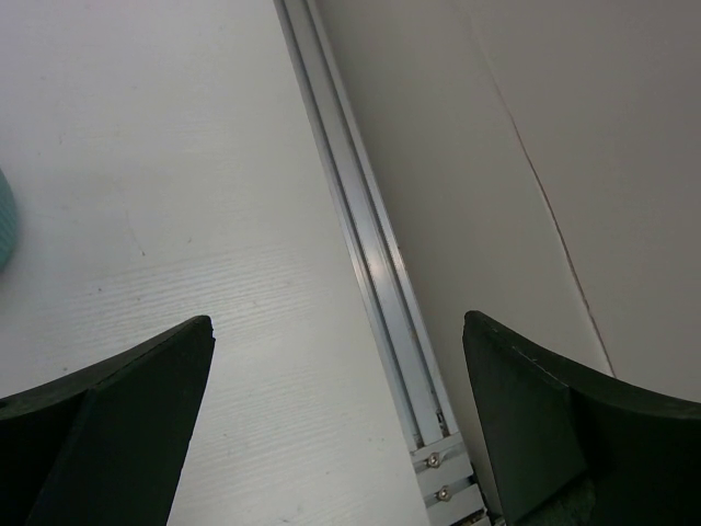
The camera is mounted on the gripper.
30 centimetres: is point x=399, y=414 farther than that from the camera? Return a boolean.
True
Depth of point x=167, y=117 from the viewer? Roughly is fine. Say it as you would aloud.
Thirty-nine centimetres
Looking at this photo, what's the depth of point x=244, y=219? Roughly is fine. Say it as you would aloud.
Thirty-nine centimetres
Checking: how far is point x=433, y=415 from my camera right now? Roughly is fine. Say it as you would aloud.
Forty-one centimetres
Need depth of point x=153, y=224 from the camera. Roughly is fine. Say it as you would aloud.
Thirty-six centimetres
